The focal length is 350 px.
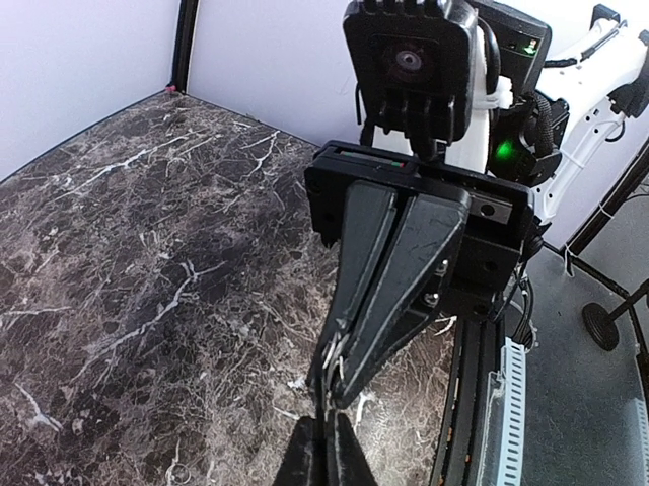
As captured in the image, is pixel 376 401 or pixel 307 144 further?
pixel 307 144

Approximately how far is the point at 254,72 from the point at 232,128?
0.167 metres

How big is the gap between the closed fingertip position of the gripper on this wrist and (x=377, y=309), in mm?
41

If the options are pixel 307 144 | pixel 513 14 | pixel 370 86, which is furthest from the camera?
pixel 307 144

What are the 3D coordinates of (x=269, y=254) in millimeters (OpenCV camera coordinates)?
(-61, 13, 445)

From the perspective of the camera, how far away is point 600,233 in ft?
2.139

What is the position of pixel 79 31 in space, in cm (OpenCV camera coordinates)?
(-40.5, -36.5, 42.1)

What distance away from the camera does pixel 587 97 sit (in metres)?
0.217

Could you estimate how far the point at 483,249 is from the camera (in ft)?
0.451

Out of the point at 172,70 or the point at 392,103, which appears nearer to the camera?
the point at 392,103

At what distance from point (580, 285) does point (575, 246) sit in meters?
0.092

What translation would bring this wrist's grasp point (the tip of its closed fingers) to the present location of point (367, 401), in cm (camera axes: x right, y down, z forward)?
(5.1, 11.1, 24.7)

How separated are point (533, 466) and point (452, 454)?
128 mm

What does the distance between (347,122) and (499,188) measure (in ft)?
2.020

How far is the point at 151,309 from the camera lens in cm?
34.4

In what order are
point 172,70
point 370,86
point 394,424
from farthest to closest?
point 172,70, point 394,424, point 370,86

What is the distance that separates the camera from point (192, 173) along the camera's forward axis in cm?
51.4

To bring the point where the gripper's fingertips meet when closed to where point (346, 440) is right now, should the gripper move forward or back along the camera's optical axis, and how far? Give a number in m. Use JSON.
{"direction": "back", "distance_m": 0.017}

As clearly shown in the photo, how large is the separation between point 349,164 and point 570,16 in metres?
0.617

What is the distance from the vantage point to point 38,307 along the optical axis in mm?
294

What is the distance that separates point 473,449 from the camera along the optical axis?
12.59 inches

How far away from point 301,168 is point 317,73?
22.4 centimetres

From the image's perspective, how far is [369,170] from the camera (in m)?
0.139

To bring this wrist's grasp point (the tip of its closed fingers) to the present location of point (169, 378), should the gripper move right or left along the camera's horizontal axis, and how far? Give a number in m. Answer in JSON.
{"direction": "left", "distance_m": 0.144}

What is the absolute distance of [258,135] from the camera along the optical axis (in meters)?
0.645

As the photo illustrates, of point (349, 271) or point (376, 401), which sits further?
point (376, 401)

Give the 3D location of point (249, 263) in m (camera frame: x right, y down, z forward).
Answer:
(-0.082, 0.024, 0.426)
